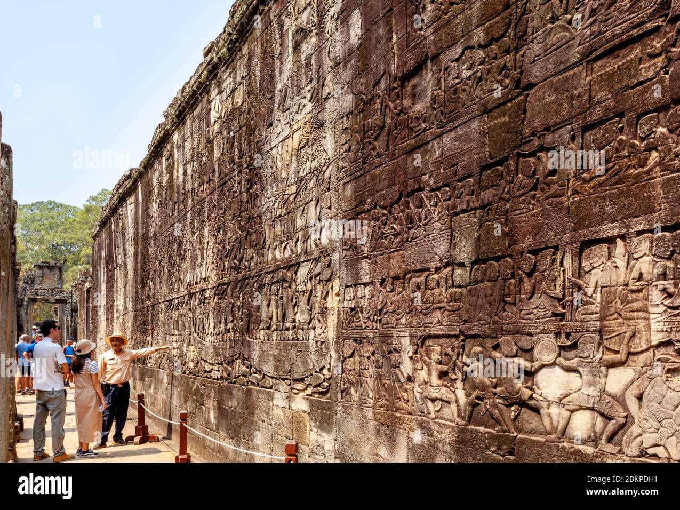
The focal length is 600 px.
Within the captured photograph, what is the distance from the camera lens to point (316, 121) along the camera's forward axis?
5.92m

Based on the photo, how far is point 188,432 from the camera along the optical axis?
9633mm

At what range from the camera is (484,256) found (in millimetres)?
3581

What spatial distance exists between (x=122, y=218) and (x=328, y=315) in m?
13.8

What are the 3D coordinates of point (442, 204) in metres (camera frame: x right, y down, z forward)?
(0.68, -0.34, 3.99)

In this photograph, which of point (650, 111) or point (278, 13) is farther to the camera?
point (278, 13)

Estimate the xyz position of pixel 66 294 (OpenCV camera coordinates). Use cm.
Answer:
(-1570, 228, 3445)

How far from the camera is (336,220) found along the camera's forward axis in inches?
213

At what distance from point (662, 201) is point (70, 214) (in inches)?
2407

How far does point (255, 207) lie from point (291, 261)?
1453 mm

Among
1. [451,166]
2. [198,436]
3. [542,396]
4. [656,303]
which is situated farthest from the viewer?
[198,436]

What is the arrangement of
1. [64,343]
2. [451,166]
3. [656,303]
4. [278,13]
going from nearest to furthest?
1. [656,303]
2. [451,166]
3. [278,13]
4. [64,343]

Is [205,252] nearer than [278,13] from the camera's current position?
No

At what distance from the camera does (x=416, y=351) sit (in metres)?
4.20

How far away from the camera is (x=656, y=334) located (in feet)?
8.52

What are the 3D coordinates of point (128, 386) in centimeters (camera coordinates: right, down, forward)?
(-355, 221, 1006)

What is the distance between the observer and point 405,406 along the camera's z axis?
4.31 metres

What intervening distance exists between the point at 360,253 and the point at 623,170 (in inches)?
99.8

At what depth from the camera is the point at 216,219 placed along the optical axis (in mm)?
9143

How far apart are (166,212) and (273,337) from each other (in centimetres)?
662

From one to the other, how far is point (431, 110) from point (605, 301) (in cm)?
189

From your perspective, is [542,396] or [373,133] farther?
[373,133]

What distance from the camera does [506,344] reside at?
11.1 feet
